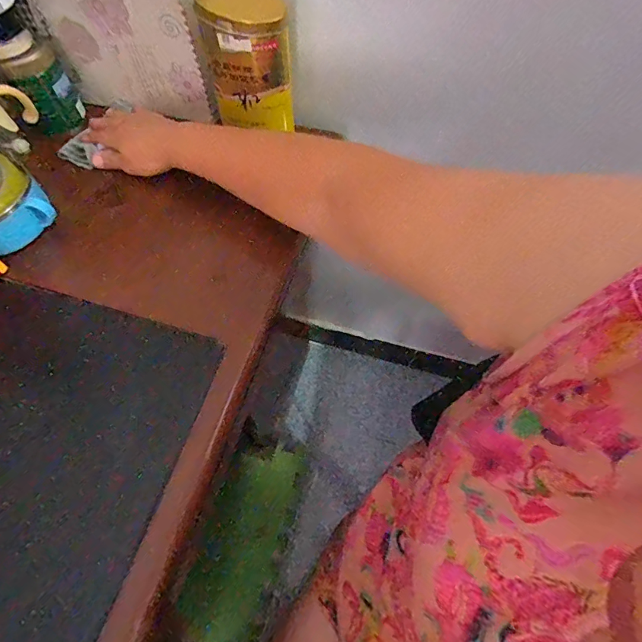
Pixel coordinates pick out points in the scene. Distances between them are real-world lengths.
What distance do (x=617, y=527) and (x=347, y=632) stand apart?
33.8 cm

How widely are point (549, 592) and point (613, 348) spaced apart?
13.4 cm

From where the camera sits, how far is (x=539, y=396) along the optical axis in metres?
0.213

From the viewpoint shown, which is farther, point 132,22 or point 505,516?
point 132,22

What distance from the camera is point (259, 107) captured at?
1.587ft

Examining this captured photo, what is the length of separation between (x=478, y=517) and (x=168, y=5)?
0.545 m

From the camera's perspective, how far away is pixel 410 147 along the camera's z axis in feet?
1.704

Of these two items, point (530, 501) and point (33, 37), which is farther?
point (33, 37)

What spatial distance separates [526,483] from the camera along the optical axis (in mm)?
233

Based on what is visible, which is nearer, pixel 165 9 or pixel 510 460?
pixel 510 460

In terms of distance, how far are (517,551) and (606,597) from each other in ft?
0.140

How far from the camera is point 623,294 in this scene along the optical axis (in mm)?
172

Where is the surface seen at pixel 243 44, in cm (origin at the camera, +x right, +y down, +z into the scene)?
(-8.4, -29.3, 41.7)

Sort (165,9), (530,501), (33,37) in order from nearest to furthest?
(530,501) → (165,9) → (33,37)

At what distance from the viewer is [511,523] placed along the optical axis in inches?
9.59

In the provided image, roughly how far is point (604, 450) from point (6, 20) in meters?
0.695

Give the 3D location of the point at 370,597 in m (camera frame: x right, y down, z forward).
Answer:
(0.046, 0.268, 0.431)

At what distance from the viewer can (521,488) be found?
0.236m

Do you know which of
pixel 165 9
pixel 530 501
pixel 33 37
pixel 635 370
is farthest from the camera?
pixel 33 37

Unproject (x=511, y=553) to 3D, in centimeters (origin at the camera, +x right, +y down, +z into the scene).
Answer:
(10.3, 12.7, 24.6)

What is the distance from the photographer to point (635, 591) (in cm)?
19.6

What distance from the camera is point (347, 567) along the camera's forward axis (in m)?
0.472

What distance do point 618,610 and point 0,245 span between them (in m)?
0.574
